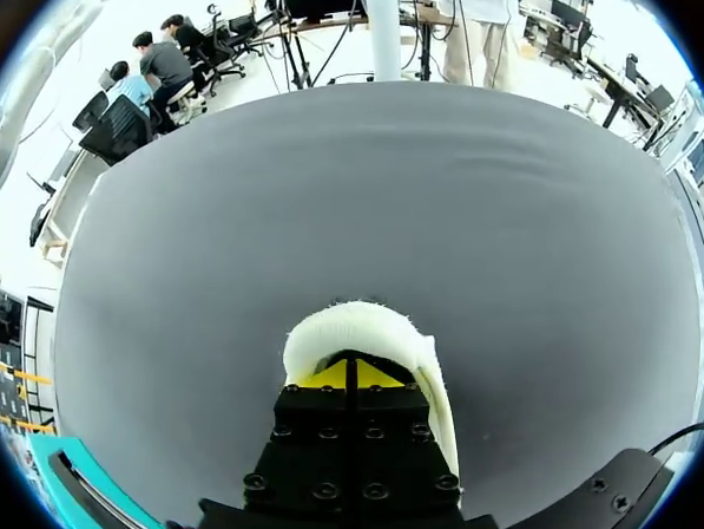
**What's the range from the camera to the spot at pixel (160, 381)? In cm, please.**
18.6cm

**The spot at pixel (392, 145) to the spot at pixel (237, 358), how far? In cm, please.**
26.0cm

**Which one is closer to the lens, the spot at pixel (392, 145) or the spot at pixel (248, 393), in this image?**
the spot at pixel (248, 393)

**In terms of distance from the camera, does the spot at pixel (247, 203) exceed the spot at pixel (202, 110)? Answer yes or no.**
no

**Which one is closer up, the spot at pixel (303, 178) or the spot at pixel (237, 358)?**
the spot at pixel (237, 358)

**Distance, the spot at pixel (248, 393) to the spot at pixel (303, 178)? In cm, please.**
21.3cm

